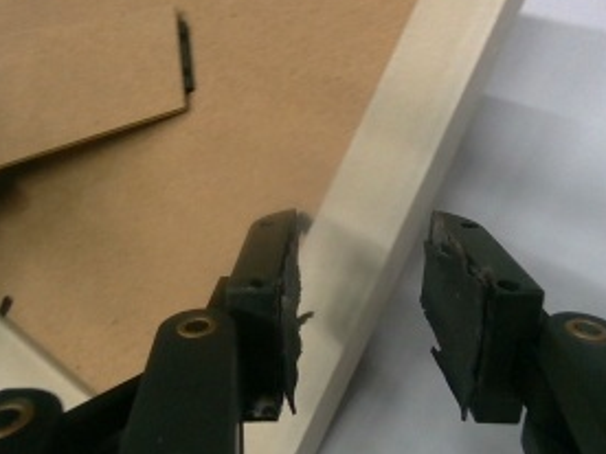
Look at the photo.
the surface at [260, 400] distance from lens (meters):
0.077
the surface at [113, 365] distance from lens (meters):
0.147
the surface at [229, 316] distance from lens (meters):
0.072
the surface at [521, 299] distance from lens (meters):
0.070
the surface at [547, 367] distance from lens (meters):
0.065
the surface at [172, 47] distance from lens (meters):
0.163
